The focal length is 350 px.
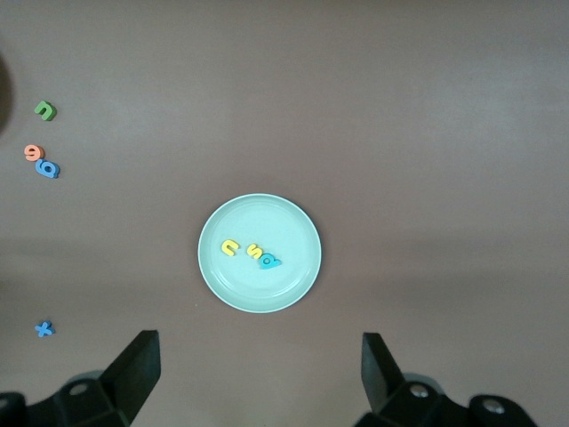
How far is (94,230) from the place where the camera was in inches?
22.71

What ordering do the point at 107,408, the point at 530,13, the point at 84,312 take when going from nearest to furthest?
the point at 107,408 → the point at 530,13 → the point at 84,312

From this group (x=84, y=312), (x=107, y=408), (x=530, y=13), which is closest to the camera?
(x=107, y=408)

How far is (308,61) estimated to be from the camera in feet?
1.748

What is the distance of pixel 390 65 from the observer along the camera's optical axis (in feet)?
1.747

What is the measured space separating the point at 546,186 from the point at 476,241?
141 mm

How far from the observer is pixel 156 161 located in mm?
558

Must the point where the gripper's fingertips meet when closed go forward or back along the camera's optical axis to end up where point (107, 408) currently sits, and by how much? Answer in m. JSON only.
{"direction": "back", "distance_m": 0.064}

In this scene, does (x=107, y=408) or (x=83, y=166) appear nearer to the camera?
(x=107, y=408)

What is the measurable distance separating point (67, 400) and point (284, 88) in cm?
51.0

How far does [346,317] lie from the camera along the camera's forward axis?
596 millimetres

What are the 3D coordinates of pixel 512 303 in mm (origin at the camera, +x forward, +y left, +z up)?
(590, -391, -154)

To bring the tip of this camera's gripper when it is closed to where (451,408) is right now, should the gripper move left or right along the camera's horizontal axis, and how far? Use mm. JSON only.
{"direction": "right", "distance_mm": 60}

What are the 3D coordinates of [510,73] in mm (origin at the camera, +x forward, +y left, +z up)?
(533, -350, 221)

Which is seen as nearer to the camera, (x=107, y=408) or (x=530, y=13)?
(x=107, y=408)

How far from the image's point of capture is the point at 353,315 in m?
0.595

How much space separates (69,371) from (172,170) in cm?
41.5

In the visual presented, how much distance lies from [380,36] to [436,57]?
9.3 cm

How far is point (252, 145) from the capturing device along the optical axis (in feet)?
1.814

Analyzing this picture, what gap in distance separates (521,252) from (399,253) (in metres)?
0.207

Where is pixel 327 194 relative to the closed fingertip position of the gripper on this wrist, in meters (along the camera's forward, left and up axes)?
(0.400, -0.078, 0.093)

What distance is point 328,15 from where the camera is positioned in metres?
0.522

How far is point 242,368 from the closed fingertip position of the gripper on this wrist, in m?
0.503

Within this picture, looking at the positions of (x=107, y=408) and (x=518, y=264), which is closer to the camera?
(x=107, y=408)

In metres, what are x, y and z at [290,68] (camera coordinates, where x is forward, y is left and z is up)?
(0.534, -0.005, 0.229)

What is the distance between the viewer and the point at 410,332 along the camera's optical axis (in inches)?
23.58

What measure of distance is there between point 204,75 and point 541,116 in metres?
0.538
